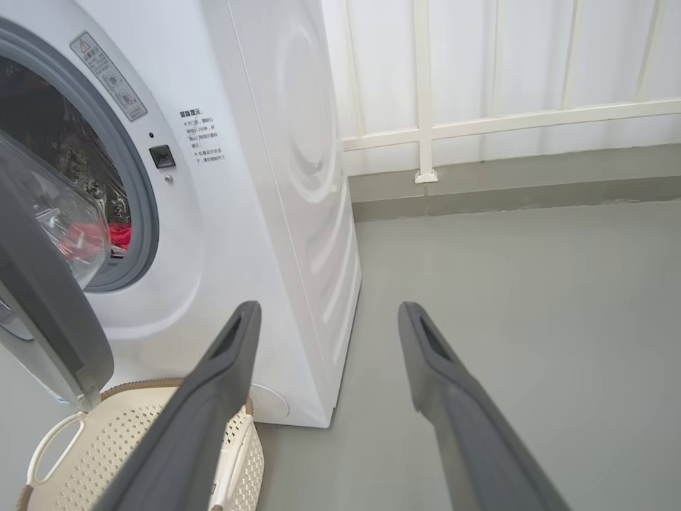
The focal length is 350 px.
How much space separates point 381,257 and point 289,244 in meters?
0.580

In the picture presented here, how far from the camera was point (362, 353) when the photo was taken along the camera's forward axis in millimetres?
692

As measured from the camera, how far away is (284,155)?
1.321 feet

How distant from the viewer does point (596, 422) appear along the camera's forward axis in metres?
0.504

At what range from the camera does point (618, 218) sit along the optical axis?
3.003 feet

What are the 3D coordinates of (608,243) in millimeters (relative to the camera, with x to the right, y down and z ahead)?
(628, -29, 839)

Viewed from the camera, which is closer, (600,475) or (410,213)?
(600,475)

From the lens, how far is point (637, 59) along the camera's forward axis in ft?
3.140

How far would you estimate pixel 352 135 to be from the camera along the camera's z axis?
1.173 metres

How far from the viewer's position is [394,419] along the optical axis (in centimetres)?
56.0

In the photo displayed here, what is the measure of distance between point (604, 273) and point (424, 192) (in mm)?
506

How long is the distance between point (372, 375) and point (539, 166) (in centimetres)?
88.7

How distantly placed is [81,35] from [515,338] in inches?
29.63

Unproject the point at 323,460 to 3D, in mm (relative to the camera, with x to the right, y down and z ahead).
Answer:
(-26, 311, 523)

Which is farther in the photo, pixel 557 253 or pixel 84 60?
pixel 557 253

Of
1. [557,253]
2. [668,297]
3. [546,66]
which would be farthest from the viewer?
[546,66]

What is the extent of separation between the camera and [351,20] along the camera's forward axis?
39.24 inches

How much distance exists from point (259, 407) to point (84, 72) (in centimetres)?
48.7

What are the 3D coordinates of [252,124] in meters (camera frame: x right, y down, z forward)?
(-0.085, -0.126, 0.328)

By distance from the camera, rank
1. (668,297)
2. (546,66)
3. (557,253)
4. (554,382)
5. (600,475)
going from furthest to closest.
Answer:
(546,66) → (557,253) → (668,297) → (554,382) → (600,475)

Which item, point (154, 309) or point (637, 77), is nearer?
point (154, 309)

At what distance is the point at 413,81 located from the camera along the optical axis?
105.9cm

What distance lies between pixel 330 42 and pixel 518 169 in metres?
0.697
